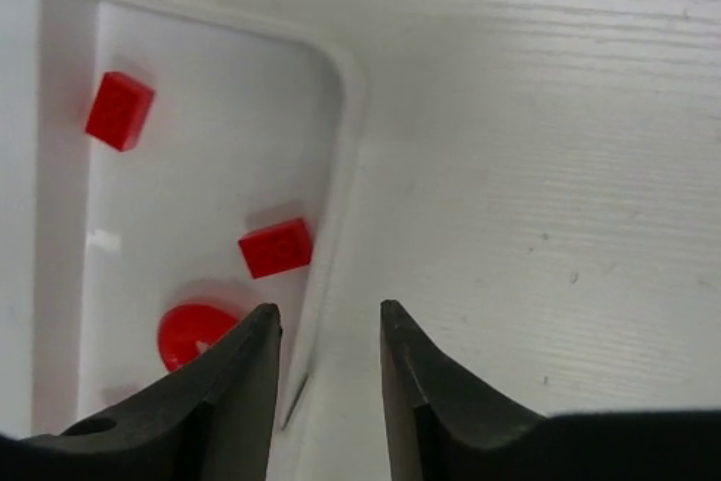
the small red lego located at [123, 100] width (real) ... 2.0cm
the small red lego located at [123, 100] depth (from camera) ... 20.8cm
